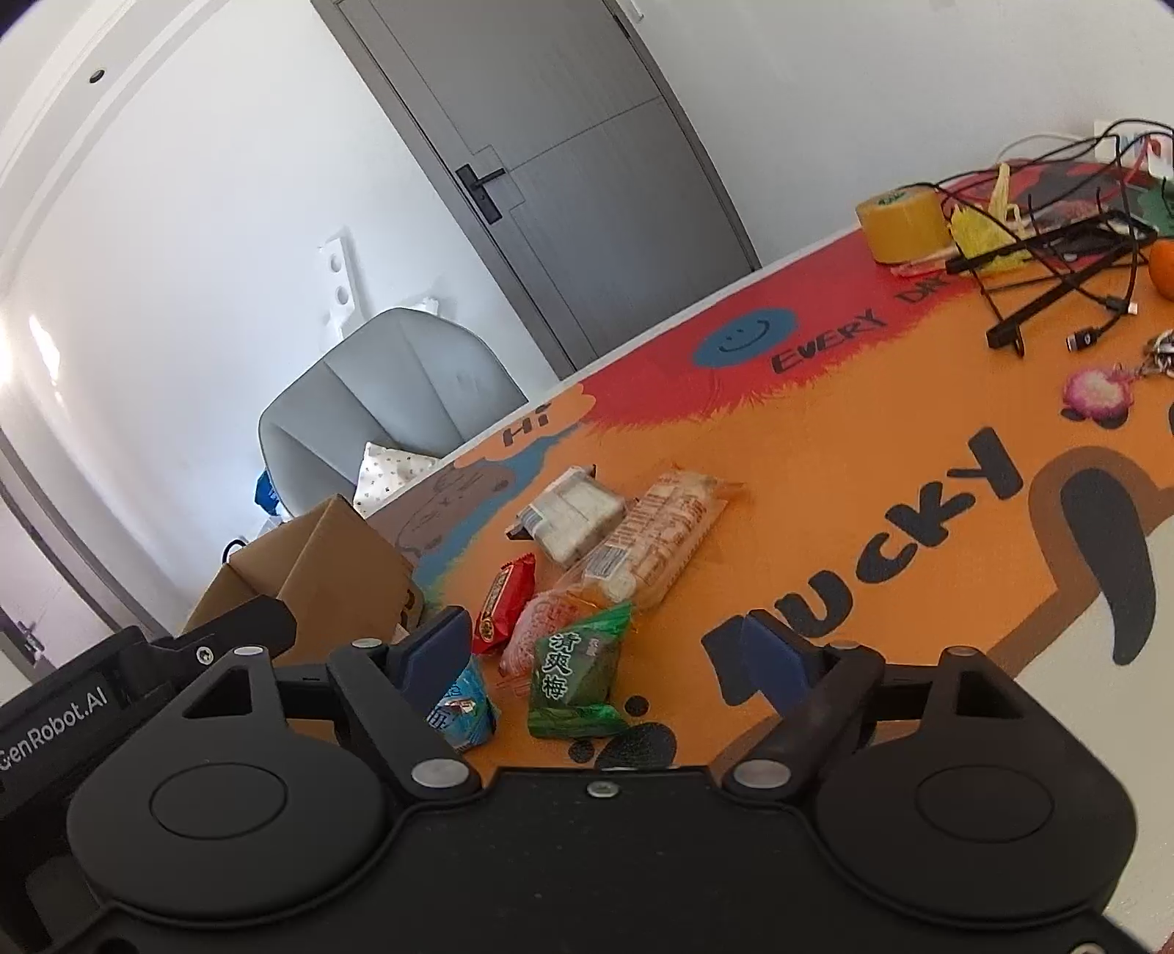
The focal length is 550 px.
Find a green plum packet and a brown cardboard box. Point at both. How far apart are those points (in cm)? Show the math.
Green plum packet: at (577, 660), depth ~ 20.7 cm
Brown cardboard box: at (340, 577), depth ~ 28.7 cm
Gap in the image plane ~ 14.2 cm
Depth gap = 28.7 - 20.7 = 8.0 cm
Distance = sqrt(gap in the image plane**2 + depth gap**2) = sqrt(14.2**2 + 8.0**2) = 16.3 cm
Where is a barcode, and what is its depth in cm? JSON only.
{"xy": [601, 564], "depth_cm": 25.9}
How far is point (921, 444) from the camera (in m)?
0.240
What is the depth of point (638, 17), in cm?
129.1
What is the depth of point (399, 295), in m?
1.751
